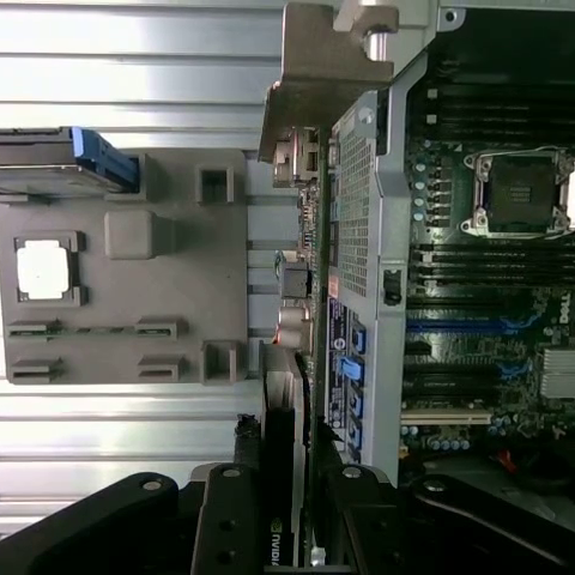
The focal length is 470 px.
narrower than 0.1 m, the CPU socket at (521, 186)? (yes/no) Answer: yes
